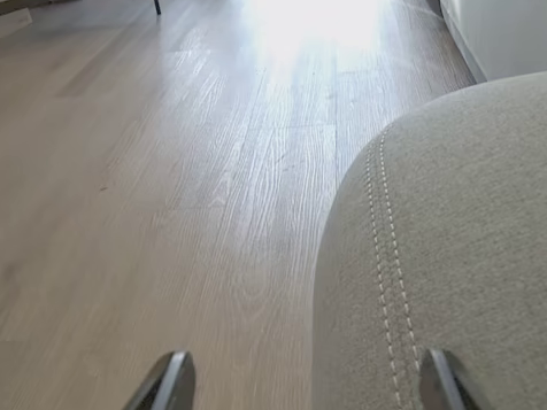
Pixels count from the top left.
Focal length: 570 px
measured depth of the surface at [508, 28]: 798 millimeters
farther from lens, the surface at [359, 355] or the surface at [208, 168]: The surface at [208, 168]
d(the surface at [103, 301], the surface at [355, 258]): 579 millimeters
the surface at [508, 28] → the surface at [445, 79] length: 433 millimeters
